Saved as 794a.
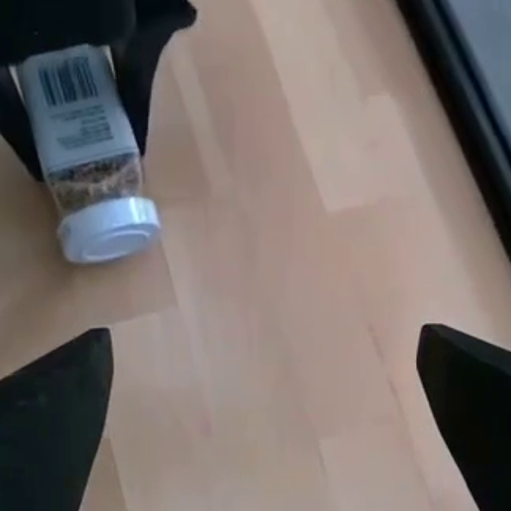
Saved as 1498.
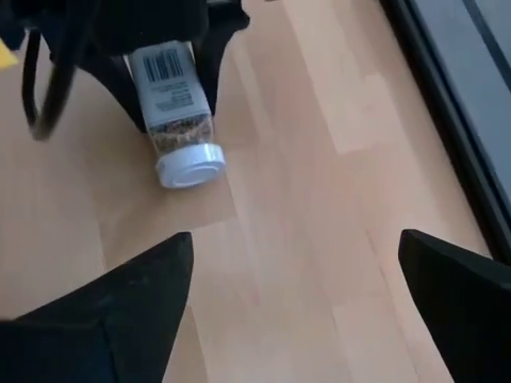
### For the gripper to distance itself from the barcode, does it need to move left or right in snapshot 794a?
Right.

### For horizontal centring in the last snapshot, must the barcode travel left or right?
Right.

